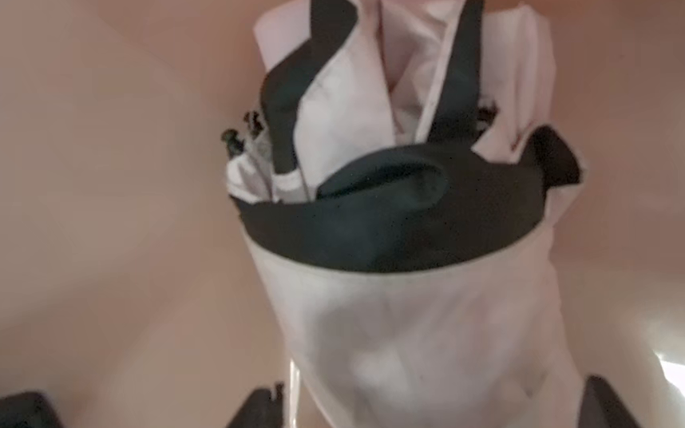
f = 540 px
please estimate depth for the point at (455, 49)
(in cm) Leave out the unit.
Answer: 9.6
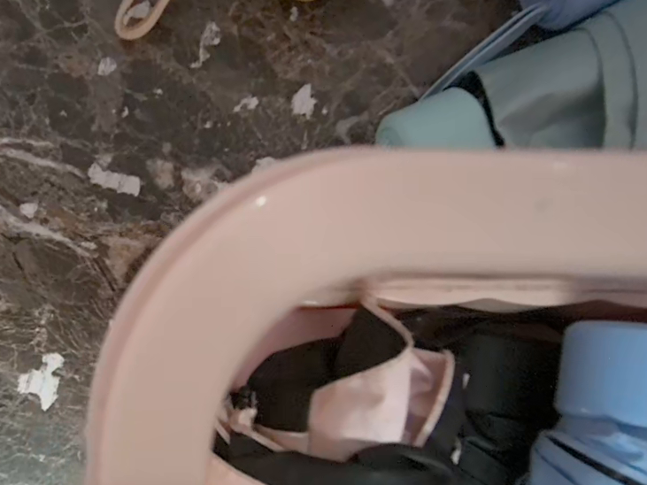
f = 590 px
please estimate depth for the point at (458, 22)
(in cm) Leave out the unit.
Answer: 23.0
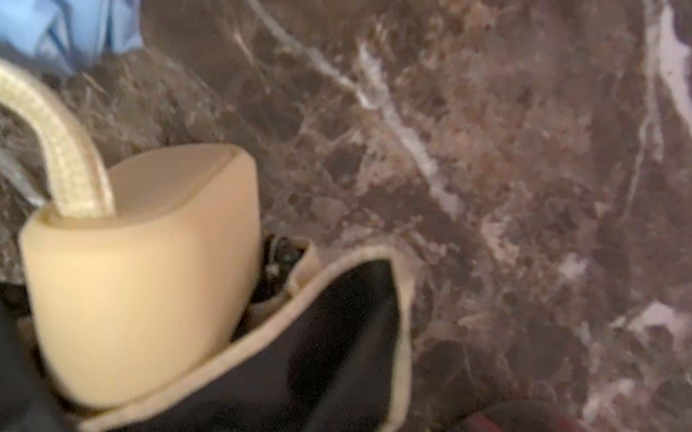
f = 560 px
please estimate depth for the beige umbrella at (159, 297)
(in cm) Leave out the unit.
Answer: 6.6
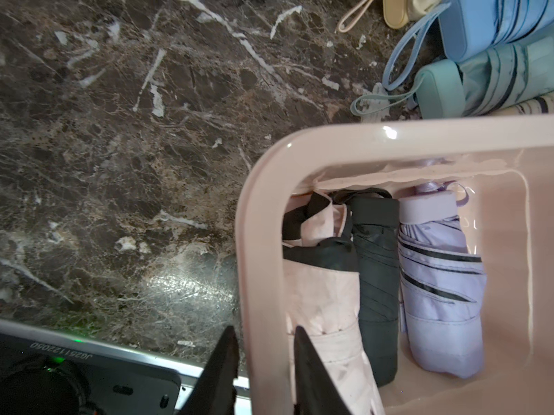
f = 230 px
please estimate depth for the lilac umbrella at (443, 287)
(in cm) Leave out the unit.
Answer: 17.8
